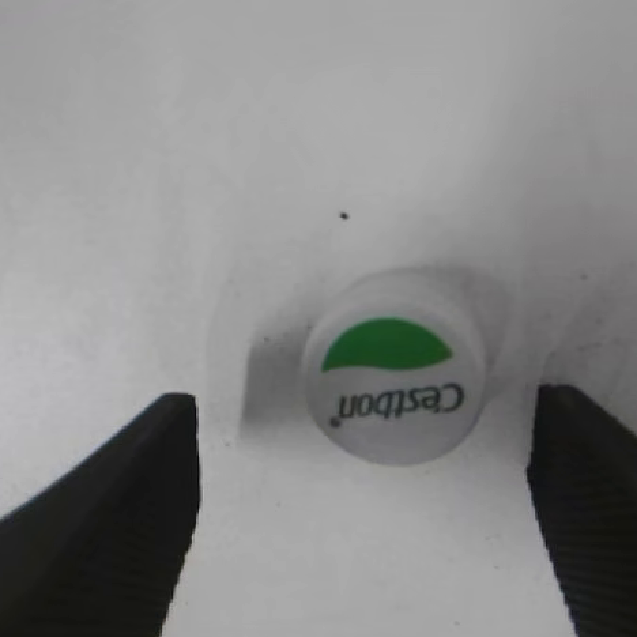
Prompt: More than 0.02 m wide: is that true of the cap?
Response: yes

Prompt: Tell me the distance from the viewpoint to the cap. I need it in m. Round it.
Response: About 0.11 m from the camera.

